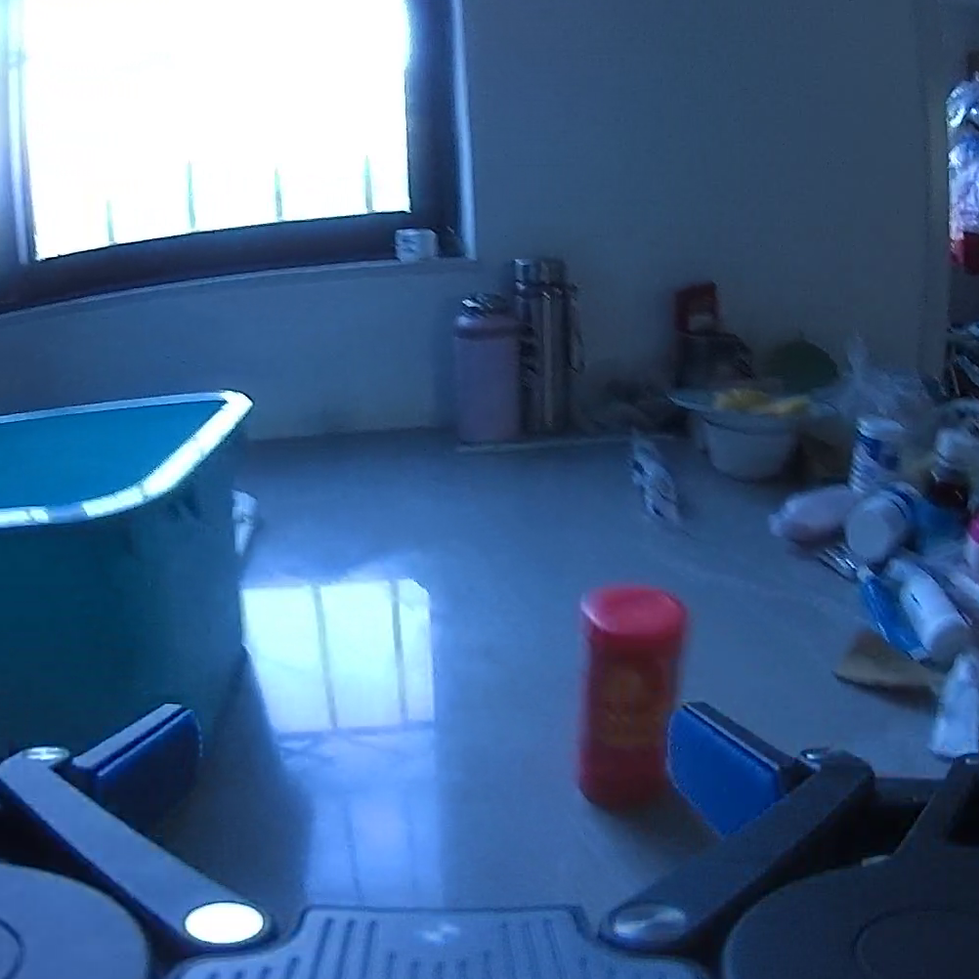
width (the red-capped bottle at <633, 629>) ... 0.042 m
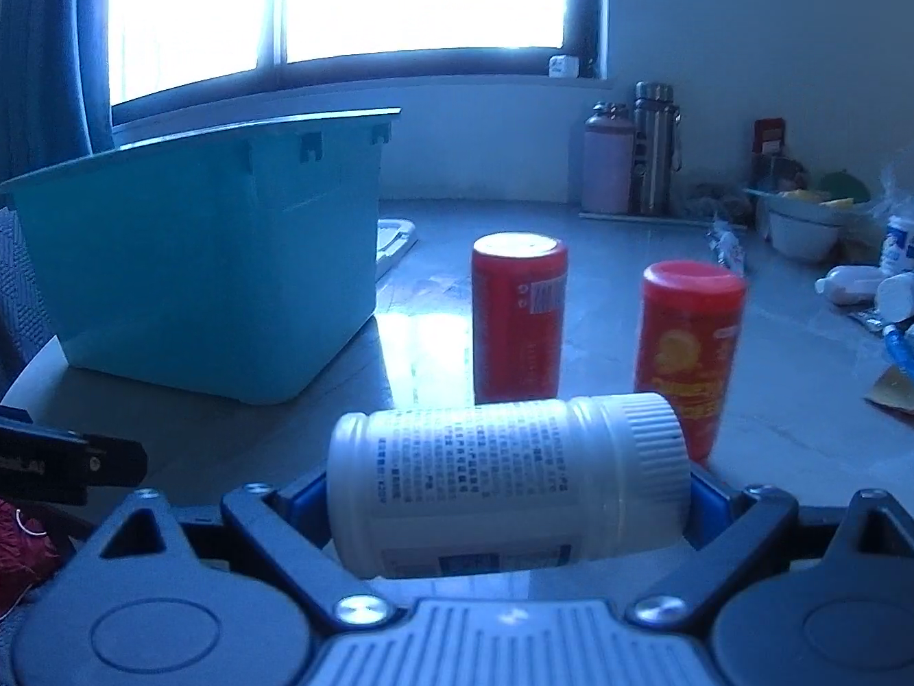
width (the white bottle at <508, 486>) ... 0.037 m
